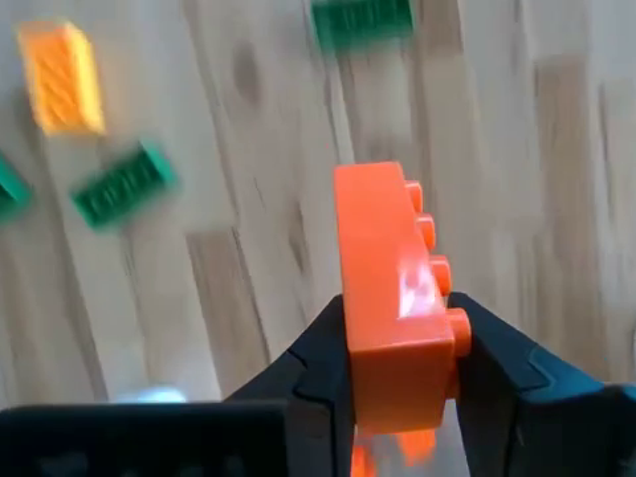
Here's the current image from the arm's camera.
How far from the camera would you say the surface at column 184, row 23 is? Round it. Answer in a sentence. Seen from the camera, the surface at column 184, row 23 lies at a depth of 31 cm.
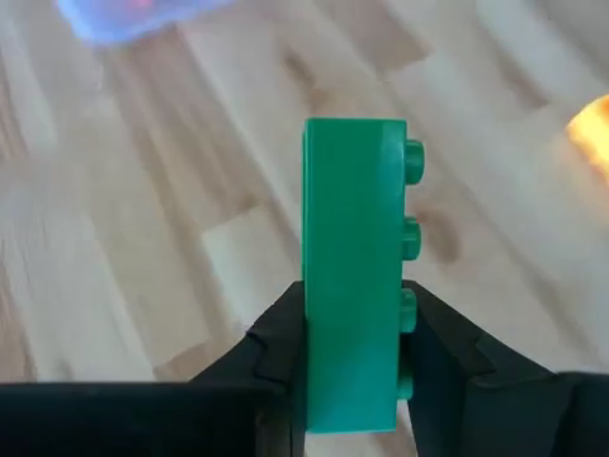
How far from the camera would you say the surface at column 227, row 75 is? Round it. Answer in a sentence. Seen from the camera, the surface at column 227, row 75 lies at a depth of 25 cm.
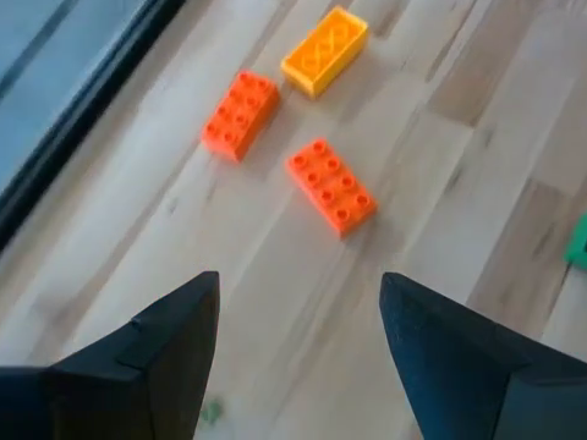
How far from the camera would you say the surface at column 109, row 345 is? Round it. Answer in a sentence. Seen from the camera, the surface at column 109, row 345 lies at a depth of 6 cm.
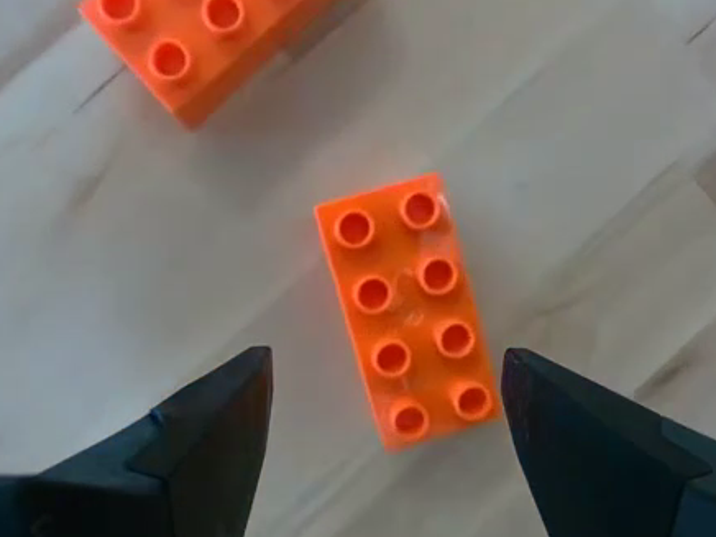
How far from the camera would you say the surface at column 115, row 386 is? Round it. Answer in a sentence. Seen from the camera, the surface at column 115, row 386 lies at a depth of 14 cm.
